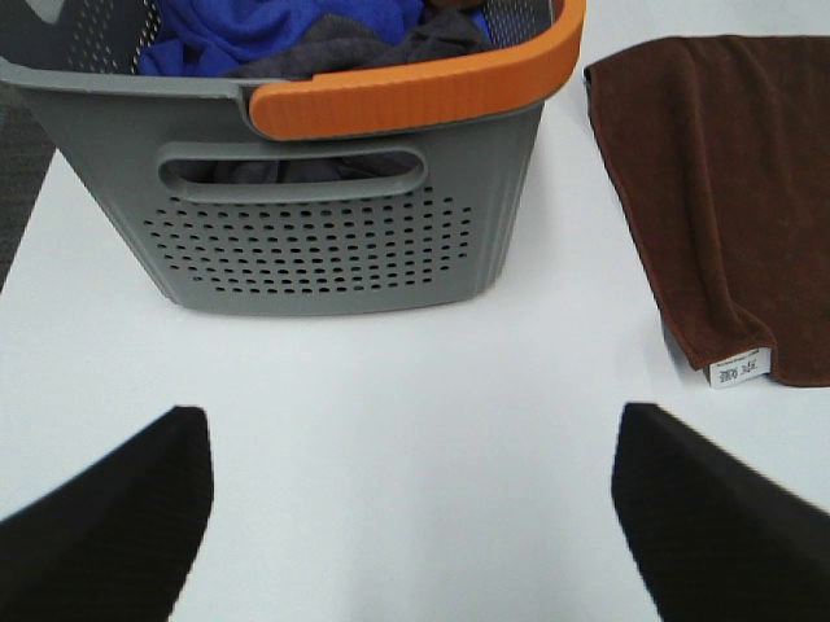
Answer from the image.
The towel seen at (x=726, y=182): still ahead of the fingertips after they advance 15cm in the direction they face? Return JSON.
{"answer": true}
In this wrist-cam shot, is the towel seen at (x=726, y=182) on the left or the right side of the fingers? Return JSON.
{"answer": "right"}
